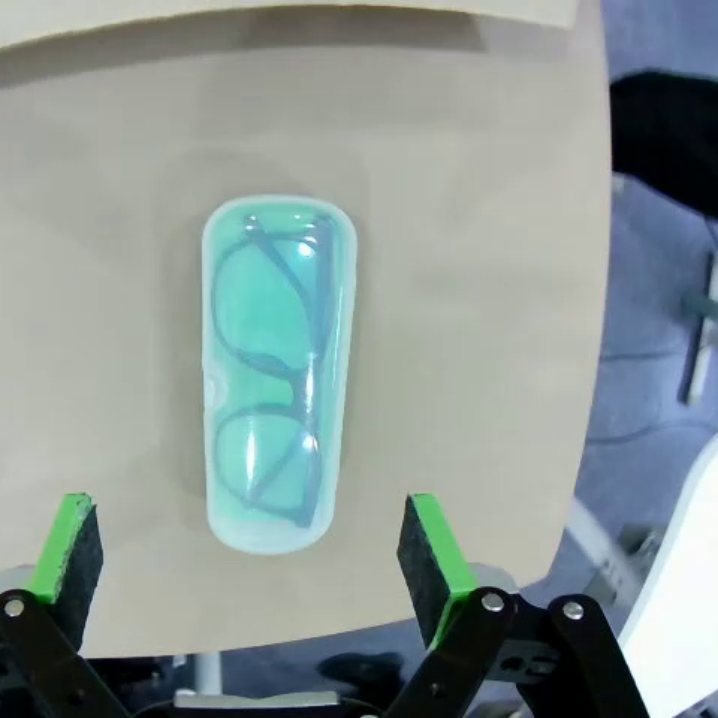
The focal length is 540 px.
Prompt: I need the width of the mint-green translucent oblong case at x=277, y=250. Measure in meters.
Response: 0.059 meters

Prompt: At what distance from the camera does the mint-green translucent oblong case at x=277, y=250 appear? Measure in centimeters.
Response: 20.5 centimeters

